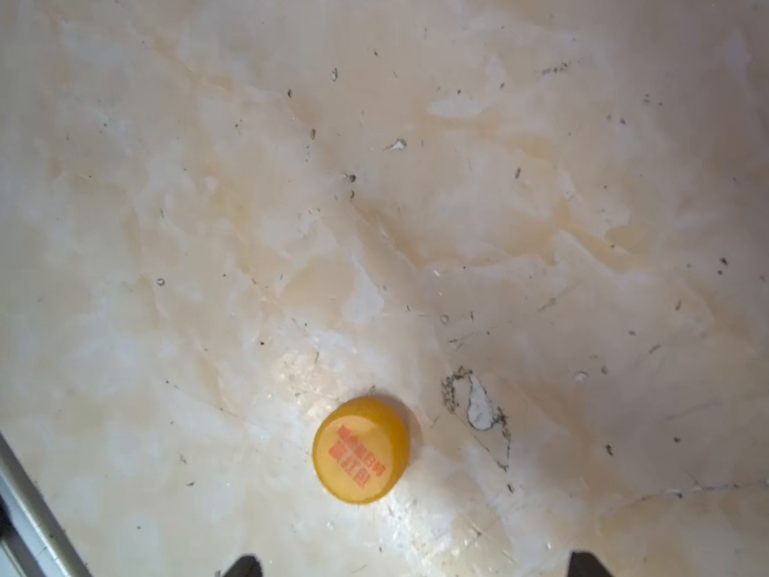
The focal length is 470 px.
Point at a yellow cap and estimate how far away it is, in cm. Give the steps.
Position in the image: (361, 449)
Endpoints: (319, 480), (405, 422)
Size in the image = √((405 − 319)² + (480 − 422)²) = 104 px
True size ≈ 3.2 cm
Depth = focal length × true size ÷ size in the image = 470 × 3.2 ÷ 104 = 14.5 cm
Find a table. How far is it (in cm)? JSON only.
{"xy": [646, 165], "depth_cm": 14.0}
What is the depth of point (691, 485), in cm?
14.0
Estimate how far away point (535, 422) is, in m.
0.15
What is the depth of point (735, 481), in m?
0.14
